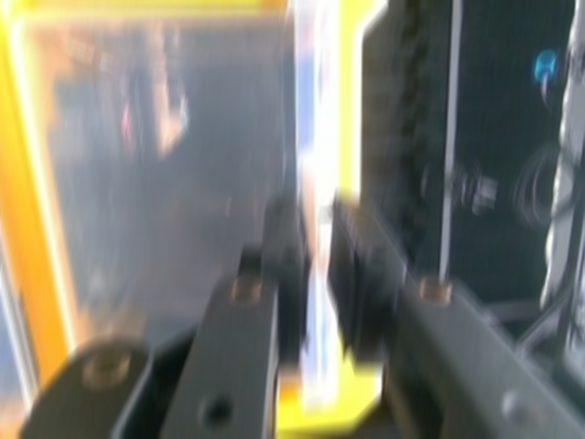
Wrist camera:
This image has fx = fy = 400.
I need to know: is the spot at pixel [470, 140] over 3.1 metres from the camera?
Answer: no
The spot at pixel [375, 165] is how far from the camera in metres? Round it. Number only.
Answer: 2.1
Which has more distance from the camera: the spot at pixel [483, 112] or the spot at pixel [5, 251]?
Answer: spot at pixel [483, 112]
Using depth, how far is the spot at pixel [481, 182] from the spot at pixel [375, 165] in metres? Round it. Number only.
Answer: 0.6
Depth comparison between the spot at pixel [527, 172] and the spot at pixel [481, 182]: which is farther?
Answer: spot at pixel [481, 182]
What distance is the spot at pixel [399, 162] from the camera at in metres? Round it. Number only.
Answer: 2.1
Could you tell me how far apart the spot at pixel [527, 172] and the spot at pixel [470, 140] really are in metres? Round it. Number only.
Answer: 0.9
